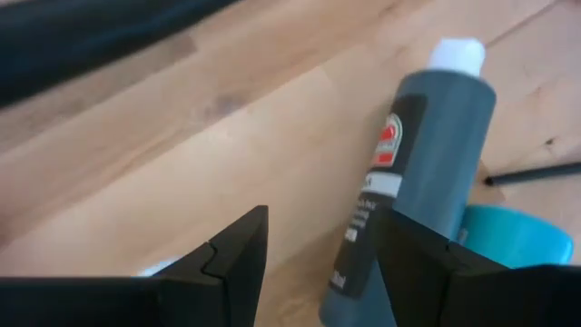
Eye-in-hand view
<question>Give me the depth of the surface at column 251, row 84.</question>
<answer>I'd say 17.6 centimeters.</answer>
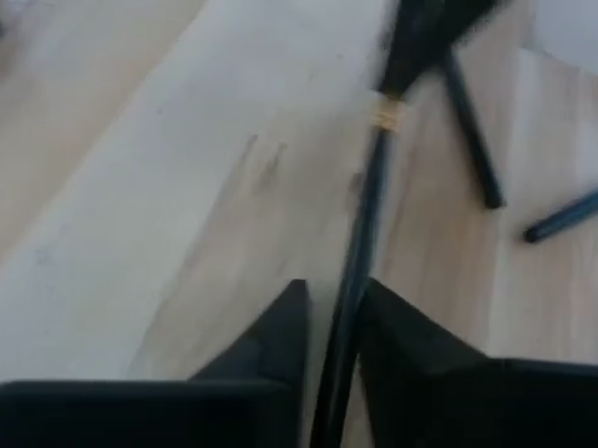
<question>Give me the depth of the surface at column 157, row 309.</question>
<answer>I'd say 9.5 centimeters.</answer>
